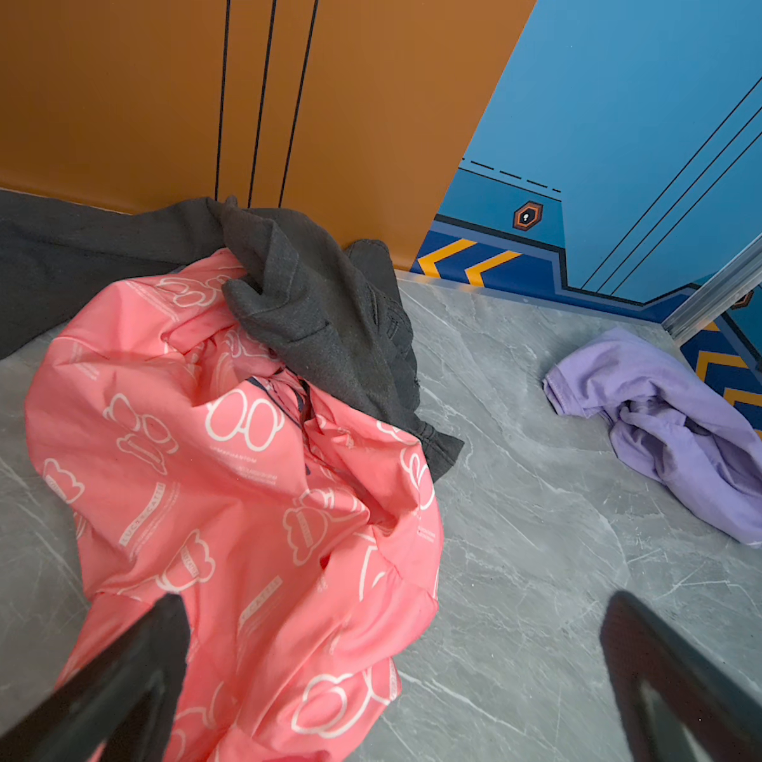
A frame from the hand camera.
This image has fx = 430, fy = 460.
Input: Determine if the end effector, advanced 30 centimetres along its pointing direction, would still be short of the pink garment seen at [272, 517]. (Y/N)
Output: N
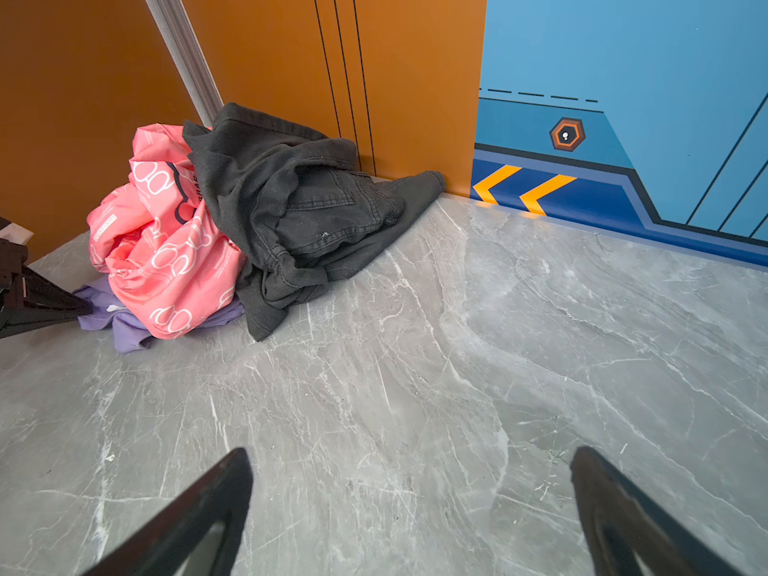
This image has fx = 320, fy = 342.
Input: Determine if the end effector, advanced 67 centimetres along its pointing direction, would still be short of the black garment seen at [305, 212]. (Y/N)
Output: N
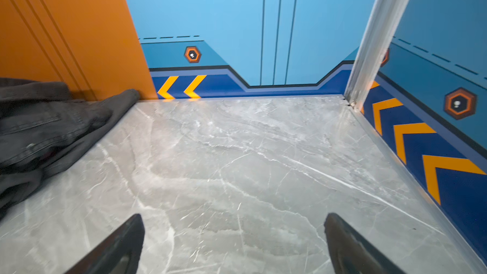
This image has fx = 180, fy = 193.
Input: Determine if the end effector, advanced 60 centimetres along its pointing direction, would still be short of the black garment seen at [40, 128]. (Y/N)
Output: N
